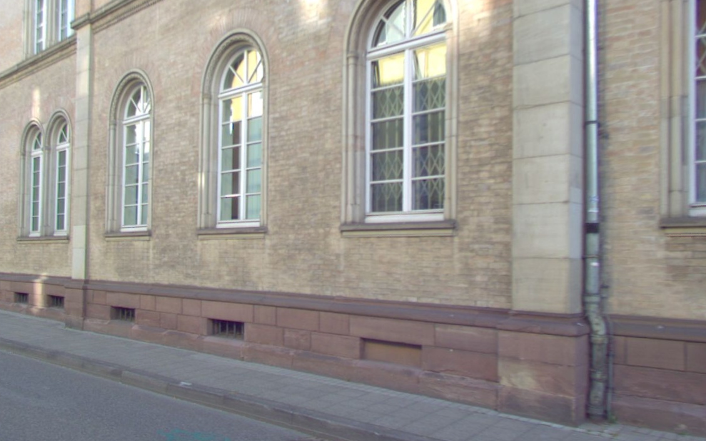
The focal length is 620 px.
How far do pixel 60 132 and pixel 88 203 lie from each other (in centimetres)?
317

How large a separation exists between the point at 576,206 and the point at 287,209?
146 inches

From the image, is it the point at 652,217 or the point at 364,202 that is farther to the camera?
the point at 364,202

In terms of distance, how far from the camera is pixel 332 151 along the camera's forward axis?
7708mm

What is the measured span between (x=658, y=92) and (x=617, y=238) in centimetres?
129

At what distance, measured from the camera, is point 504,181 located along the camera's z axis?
629cm

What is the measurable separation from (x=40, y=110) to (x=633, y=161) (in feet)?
41.8

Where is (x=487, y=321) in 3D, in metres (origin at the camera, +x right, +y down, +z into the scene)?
(1.29, 0.96, 6.22)

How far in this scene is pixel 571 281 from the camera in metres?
5.79

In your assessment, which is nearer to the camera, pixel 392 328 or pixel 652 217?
pixel 652 217

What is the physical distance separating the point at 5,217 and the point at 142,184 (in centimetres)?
647

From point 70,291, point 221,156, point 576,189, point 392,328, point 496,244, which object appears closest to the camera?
point 576,189

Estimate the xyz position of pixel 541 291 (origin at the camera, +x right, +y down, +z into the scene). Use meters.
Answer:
(1.70, 0.64, 5.94)

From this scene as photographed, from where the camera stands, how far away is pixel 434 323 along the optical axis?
662cm

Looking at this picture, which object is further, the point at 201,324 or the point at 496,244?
the point at 201,324

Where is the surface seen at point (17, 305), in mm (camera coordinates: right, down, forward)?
(-8064, 1991, 14164)

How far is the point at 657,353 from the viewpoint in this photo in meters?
5.71

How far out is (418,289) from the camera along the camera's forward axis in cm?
685

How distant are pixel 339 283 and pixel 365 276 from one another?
17.2 inches

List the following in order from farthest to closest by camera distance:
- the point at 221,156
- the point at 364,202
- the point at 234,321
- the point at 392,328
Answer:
the point at 221,156 → the point at 234,321 → the point at 364,202 → the point at 392,328

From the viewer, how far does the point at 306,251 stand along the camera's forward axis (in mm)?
7915

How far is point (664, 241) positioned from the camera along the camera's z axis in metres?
5.80

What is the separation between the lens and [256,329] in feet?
27.3
